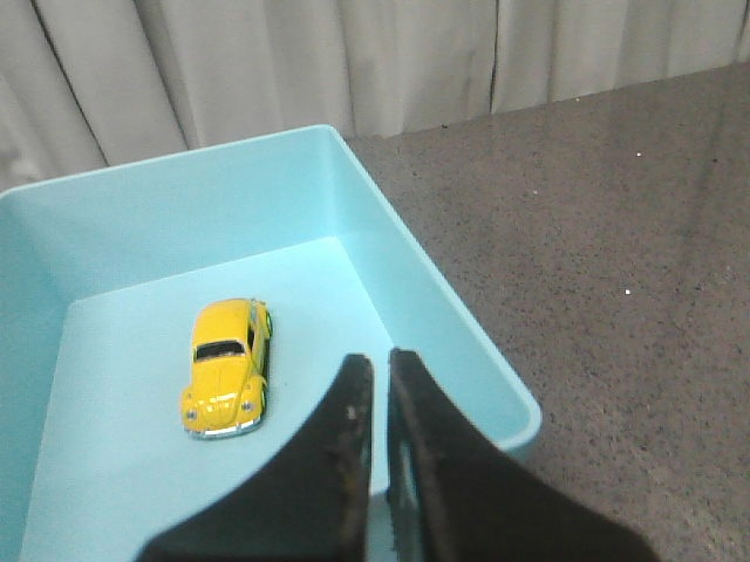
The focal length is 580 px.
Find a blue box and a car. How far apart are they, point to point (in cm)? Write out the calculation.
Blue box: at (115, 254), depth ≈ 44.6 cm
Car: at (225, 392), depth ≈ 32.8 cm
Offset in the image plane ≈ 13.9 cm
Depth offset = 44.6 - 32.8 = 11.8 cm
Straight-line distance = sqrt(offset in the image plane^2 + depth offset^2) = sqrt(13.9^2 + 11.8^2) = 18.2 cm
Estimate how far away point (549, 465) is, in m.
0.306
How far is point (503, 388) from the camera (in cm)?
22.4
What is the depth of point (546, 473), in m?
0.301
